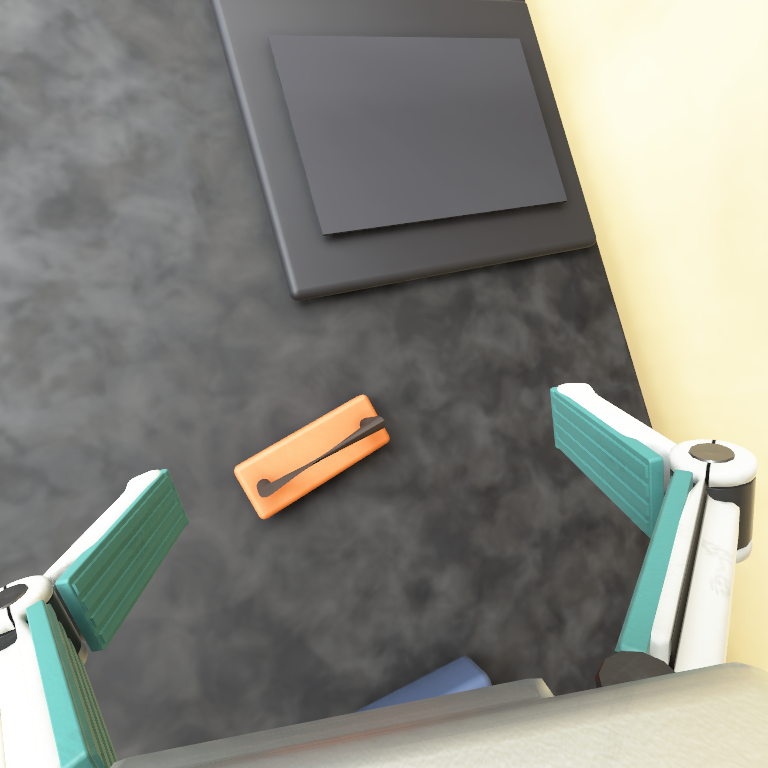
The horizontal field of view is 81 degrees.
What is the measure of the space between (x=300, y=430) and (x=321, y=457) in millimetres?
49

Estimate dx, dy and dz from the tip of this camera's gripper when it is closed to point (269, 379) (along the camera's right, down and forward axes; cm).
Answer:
(-9.4, -3.1, 22.6)

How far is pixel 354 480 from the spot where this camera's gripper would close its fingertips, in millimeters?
247

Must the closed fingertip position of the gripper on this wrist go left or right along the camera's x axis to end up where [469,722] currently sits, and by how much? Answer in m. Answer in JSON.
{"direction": "right", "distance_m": 0.016}

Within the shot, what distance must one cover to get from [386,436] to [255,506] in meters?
0.12

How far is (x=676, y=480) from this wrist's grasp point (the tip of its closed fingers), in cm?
10.1

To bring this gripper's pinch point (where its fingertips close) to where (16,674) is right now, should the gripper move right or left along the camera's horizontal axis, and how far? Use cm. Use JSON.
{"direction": "left", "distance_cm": 7.0}

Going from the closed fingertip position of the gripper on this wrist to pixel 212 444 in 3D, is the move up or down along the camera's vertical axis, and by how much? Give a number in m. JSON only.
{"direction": "down", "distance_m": 0.024}

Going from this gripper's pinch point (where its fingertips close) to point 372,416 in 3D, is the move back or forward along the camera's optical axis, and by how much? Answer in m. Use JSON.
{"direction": "forward", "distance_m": 0.230}

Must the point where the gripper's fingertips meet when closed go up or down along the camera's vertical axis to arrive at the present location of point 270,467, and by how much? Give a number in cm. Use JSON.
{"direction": "down", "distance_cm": 4.2}

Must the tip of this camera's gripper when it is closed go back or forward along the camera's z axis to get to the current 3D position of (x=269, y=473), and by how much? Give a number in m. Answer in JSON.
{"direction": "forward", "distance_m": 0.197}

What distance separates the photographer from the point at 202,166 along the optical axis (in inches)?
15.76

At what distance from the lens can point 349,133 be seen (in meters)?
0.42

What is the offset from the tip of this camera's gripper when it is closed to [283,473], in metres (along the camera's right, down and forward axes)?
(-0.076, 0.047, 0.201)

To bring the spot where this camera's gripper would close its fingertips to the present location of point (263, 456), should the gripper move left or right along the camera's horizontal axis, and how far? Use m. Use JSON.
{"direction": "left", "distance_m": 0.092}

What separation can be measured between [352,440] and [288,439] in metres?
0.06

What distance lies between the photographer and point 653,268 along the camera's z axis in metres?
0.64

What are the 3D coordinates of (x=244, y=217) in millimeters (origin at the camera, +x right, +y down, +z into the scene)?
(-127, -151, 406)

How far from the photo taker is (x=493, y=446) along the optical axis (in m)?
0.46

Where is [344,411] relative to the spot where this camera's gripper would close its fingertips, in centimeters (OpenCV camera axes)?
(-2.7, -0.3, 22.3)
